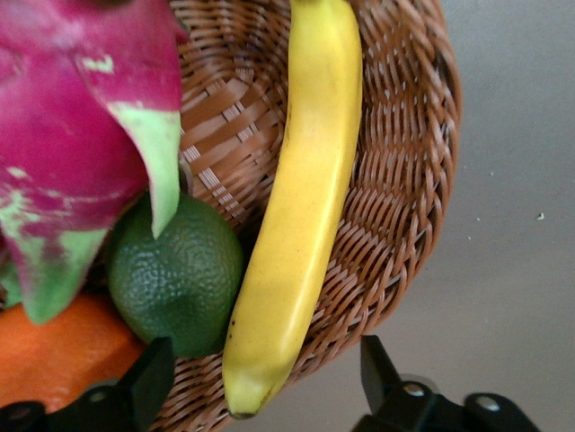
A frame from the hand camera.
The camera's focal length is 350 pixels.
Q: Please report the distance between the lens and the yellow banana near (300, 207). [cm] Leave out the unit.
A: 16.2
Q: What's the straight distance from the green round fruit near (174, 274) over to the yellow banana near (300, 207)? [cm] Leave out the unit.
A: 6.3
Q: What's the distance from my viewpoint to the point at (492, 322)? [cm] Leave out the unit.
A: 25.6
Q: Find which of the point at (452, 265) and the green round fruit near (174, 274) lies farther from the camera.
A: point at (452, 265)
